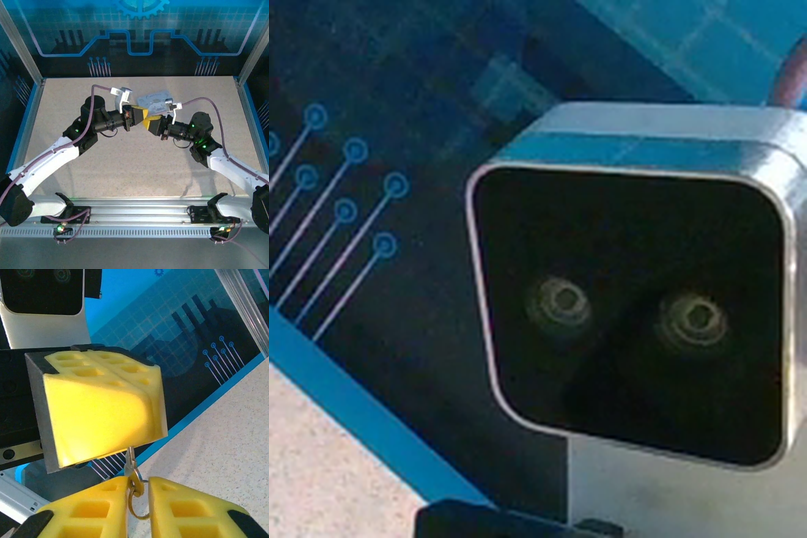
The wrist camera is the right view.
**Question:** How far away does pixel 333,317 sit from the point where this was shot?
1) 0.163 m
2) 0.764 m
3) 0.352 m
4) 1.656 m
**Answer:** 2

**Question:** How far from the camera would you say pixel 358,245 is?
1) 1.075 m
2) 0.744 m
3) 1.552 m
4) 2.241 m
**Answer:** 2

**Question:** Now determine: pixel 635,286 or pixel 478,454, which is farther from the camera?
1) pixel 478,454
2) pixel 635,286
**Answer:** 1

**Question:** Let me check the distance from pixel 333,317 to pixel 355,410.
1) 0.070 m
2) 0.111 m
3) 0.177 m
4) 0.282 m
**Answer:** 1

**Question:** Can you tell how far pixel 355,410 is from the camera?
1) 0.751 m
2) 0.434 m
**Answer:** 1

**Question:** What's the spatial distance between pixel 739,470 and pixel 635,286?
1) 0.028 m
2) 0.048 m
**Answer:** 1

